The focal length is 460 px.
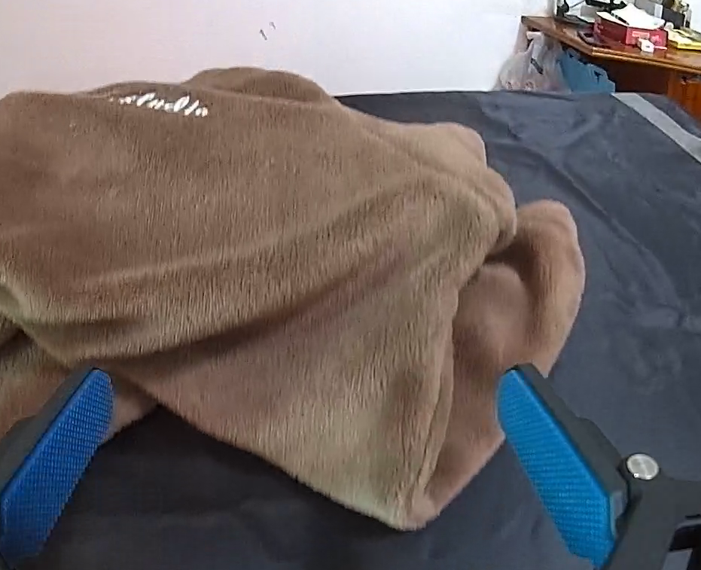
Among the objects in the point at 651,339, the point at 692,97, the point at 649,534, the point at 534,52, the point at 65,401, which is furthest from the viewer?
the point at 534,52

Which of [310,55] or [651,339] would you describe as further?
[310,55]

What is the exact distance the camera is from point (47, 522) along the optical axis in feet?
0.23

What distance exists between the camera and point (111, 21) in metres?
1.31

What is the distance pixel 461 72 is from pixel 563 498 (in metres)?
1.81

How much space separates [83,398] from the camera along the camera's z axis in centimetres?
9.4

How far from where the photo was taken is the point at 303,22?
1431 mm

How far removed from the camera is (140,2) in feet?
4.21

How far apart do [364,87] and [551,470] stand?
67.59 inches

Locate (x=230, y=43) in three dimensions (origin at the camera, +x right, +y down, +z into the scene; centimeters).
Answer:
(-41.1, -84.7, 144.0)

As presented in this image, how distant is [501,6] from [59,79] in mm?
1726

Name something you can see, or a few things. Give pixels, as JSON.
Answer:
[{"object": "brown garment", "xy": [162, 107]}, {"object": "crumpled brown fleece", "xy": [223, 278]}]

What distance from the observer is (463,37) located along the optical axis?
153.2 centimetres

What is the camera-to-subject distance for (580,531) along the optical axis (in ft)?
0.24

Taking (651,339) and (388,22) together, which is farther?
(388,22)

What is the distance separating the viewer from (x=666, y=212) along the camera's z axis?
0.946 feet

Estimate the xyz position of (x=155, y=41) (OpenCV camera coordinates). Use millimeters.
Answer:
(-684, -861, 1384)

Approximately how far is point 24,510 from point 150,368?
0.09 m
